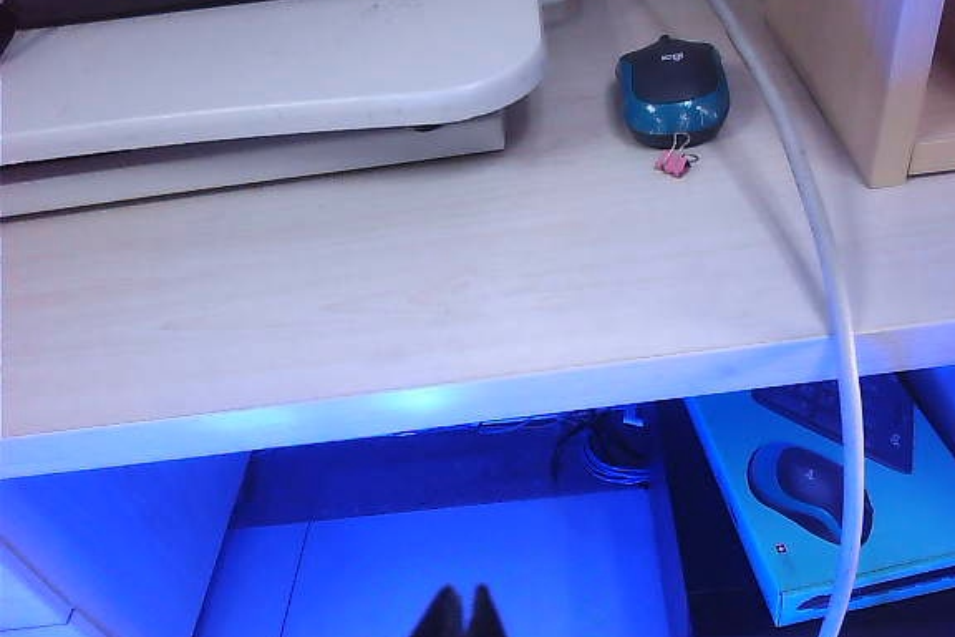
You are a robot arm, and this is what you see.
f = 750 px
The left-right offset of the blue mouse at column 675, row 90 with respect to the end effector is 0.071 metres right.
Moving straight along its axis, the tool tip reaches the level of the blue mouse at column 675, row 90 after 0.320 metres.
